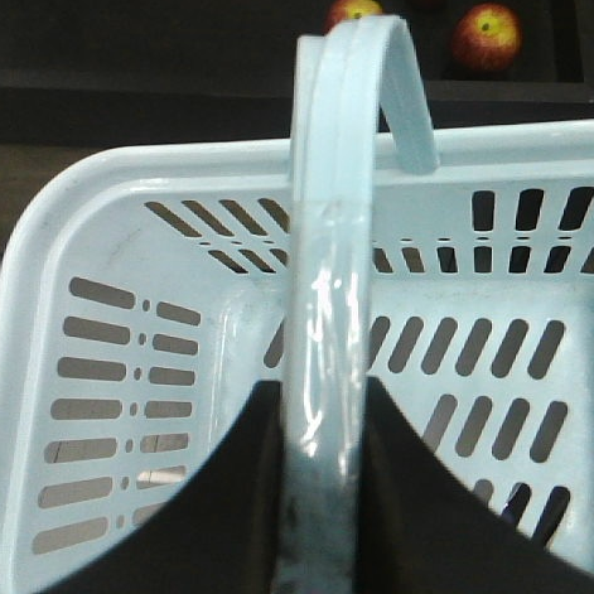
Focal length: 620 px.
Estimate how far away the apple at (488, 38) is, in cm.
63.9
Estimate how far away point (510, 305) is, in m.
0.328
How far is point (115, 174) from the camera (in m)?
0.243
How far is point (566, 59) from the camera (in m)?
0.653
